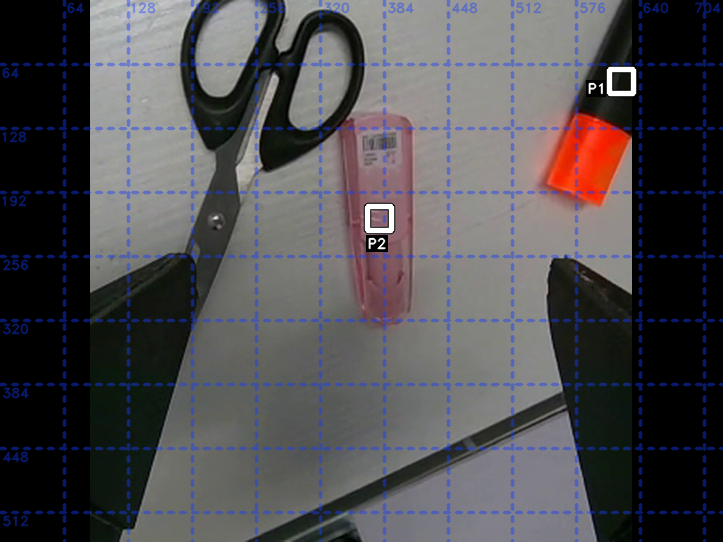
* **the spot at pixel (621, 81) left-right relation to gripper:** Right.
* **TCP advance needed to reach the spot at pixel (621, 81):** 0.119 meters.
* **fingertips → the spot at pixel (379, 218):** 0.092 meters.
